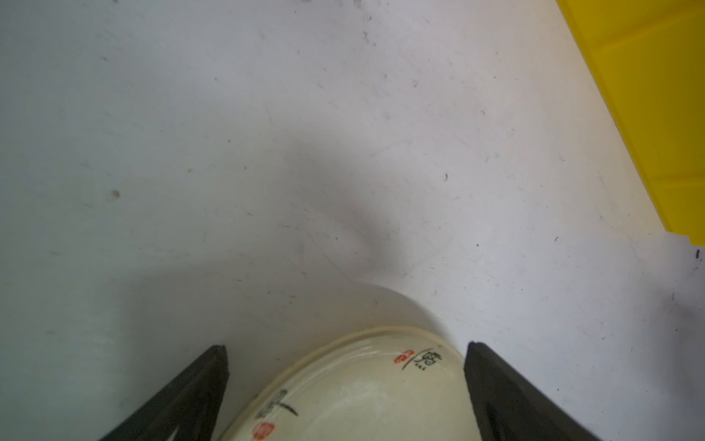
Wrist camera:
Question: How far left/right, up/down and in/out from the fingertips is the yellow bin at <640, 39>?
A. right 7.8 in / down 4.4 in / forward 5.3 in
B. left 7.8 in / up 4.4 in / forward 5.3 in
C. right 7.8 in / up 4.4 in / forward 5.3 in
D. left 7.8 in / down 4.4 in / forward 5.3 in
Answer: C

